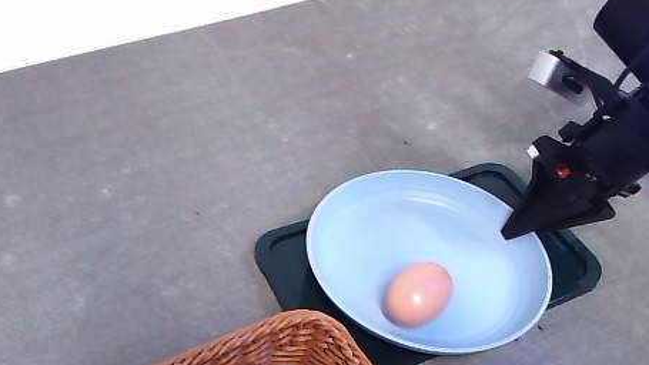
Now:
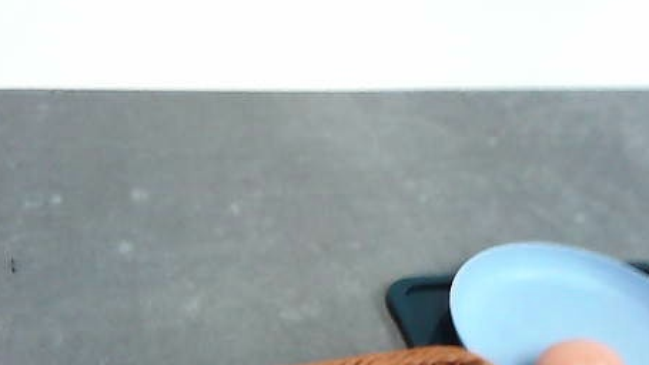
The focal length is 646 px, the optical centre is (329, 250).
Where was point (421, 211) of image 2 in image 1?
[283, 154]
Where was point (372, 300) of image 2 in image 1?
[243, 259]
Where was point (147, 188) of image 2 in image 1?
[19, 190]
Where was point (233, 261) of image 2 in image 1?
[111, 250]
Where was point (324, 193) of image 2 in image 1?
[190, 155]
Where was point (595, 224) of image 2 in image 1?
[445, 129]
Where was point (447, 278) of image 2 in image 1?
[306, 223]
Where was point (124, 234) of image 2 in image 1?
[5, 245]
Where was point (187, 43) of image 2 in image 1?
[24, 20]
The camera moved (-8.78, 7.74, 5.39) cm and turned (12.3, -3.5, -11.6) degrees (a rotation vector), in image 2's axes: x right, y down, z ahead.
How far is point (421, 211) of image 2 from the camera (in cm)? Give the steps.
Match in image 1: (283, 154)
Lens distortion: small
Corrected for the turn = (283, 154) rotated by (-12.3, 3.5, 11.6) degrees = (329, 289)
Disparity in x = 329 - 421 = -92 px
Pixels from centre = 329 - 329 = 0 px
Depth = (focal length · move right - pixels from centre · move ahead) / disparity = (646 · (-8.78) - 0 · 5.39) / (-92) = (-5671.88 - 0) / (-92) = -5671.88 / (-92) = 61.7 cm
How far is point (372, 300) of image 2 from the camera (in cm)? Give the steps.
Match in image 1: (243, 259)
Lens distortion: small
Corrected for the turn = (243, 259) rotated by (-12.3, 3.5, 11.6) degrees = (267, 385)
Disparity in x = 267 - 372 = -105 px
Pixels from centre = 267 - 329 = -62 px
Depth = (focal length · move right - pixels from centre · move ahead) / disparity = (646 · (-8.78) - (-62) · 5.39) / (-105) = (-5671.88 - (-334.18)) / (-105) = -5337.7 / (-105) = 50.8 cm
